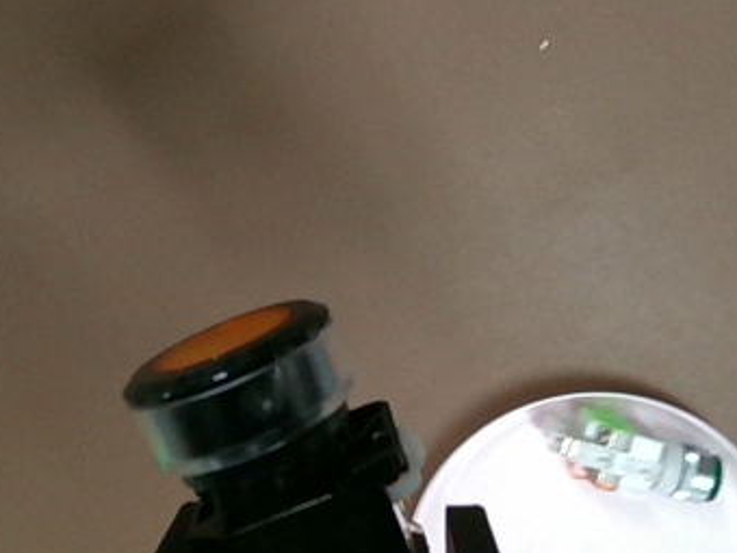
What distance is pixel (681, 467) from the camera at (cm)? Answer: around 39.1 centimetres
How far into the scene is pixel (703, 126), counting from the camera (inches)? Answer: around 15.6 inches
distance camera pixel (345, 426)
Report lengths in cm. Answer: around 13.6 centimetres
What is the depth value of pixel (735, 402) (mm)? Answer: around 413 millimetres
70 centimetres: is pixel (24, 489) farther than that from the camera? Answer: no
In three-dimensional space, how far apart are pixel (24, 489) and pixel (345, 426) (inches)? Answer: around 14.6 inches
